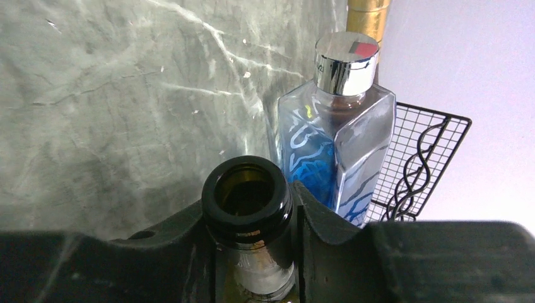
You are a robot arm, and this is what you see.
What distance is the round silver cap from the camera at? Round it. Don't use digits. six inches
